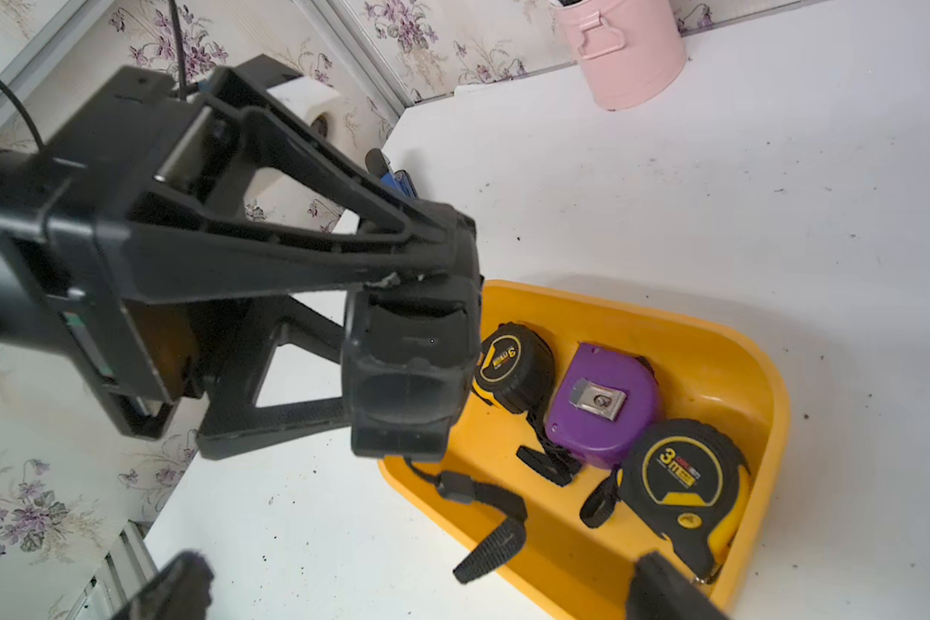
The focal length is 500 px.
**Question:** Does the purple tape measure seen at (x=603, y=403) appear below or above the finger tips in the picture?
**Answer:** In the picture, the purple tape measure seen at (x=603, y=403) is above the finger tips.

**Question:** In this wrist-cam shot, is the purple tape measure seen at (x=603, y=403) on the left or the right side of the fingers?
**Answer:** Right, as far as I can tell.

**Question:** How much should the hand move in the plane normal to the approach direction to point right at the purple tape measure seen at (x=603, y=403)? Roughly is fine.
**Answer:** Shift 12 centimeters right and 11 centimeters down.

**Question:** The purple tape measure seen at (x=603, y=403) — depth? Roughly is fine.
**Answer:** Around 32 centimeters.

